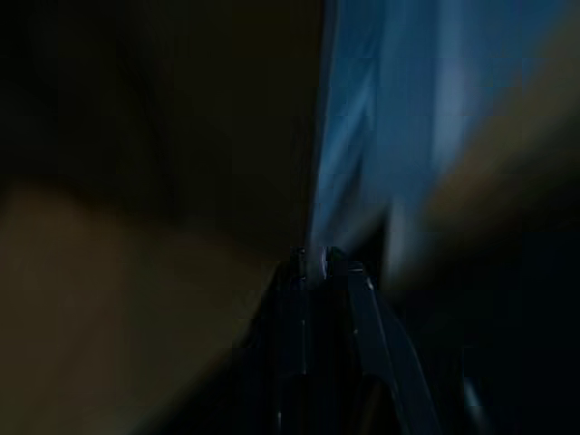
I need the actual distance from the surface at <158, 210> to the surface at <302, 344>, not the on-screen one.
34.7 inches
What's the camera depth reading for the surface at <359, 352>?
2.6 inches
What depth does the camera see the surface at <158, 210> at?
35.0 inches
Need to know the nearer one: the surface at <302, 344> or the surface at <35, 392>.
the surface at <302, 344>
